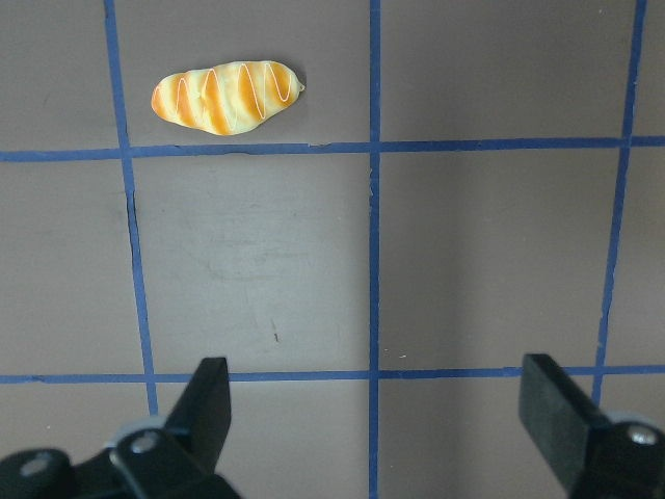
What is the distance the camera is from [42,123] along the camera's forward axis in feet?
1.511

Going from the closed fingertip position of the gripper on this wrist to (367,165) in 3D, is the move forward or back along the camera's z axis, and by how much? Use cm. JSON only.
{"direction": "forward", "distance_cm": 31.0}

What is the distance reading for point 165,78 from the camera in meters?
0.430

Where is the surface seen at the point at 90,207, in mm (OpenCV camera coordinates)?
(-247, -40, 480)

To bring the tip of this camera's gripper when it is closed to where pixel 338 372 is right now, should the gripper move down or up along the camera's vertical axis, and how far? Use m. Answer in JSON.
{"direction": "down", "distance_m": 0.095}

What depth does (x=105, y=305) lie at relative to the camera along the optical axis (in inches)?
19.86

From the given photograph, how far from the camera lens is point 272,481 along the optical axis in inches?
21.81

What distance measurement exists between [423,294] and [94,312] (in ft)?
1.125

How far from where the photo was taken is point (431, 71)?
1.471 ft

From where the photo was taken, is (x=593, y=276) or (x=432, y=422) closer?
(x=593, y=276)

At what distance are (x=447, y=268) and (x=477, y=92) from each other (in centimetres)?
17.2

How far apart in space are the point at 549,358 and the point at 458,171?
35.2cm

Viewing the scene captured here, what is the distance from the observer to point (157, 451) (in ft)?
0.312

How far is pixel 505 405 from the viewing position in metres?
0.530

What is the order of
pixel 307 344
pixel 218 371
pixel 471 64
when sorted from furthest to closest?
pixel 307 344, pixel 471 64, pixel 218 371

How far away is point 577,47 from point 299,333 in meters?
0.382

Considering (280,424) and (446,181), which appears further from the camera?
(280,424)

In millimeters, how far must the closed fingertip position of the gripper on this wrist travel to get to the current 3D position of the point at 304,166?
335

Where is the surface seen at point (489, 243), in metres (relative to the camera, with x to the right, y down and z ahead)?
(0.149, -0.004, 0.487)

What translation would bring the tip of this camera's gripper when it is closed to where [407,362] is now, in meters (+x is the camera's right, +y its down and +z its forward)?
(0.060, 0.083, 0.359)

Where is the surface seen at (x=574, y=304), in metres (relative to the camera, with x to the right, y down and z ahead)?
(0.241, 0.058, 0.502)

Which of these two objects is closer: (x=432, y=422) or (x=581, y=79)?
(x=581, y=79)

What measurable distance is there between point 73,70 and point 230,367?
12.93 inches

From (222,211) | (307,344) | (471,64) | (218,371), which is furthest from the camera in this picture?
(307,344)

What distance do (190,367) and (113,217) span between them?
0.575ft

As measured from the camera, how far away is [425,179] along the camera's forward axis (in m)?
0.472

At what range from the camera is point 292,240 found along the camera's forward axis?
1.599 feet
